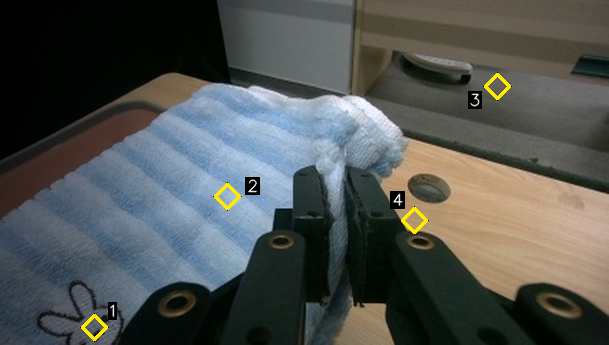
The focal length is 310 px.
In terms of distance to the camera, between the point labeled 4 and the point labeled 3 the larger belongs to the point labeled 3.
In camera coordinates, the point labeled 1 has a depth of 4 inches.
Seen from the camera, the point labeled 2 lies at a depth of 6 inches.
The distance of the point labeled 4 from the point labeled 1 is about 12 inches.
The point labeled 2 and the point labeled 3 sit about 76 inches from each other.
